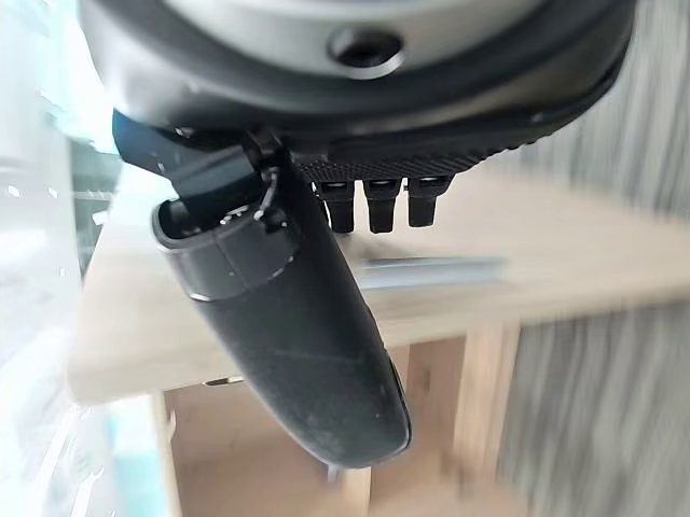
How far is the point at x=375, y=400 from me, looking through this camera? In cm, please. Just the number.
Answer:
7.7
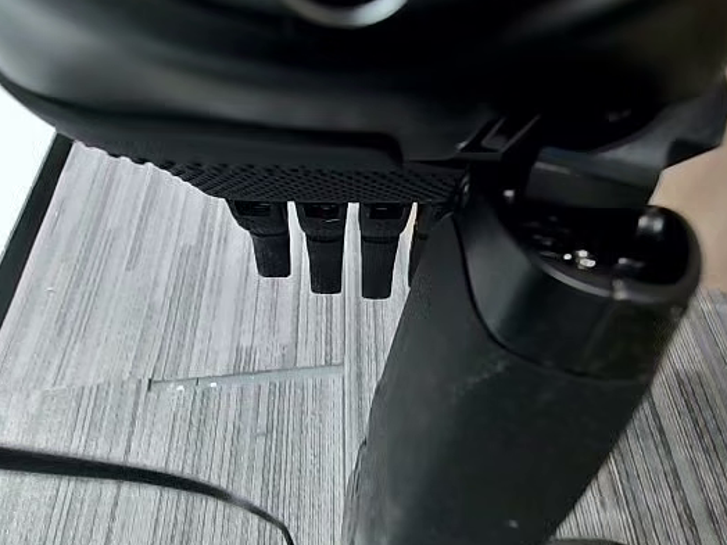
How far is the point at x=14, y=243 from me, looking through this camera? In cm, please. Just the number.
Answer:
84.6
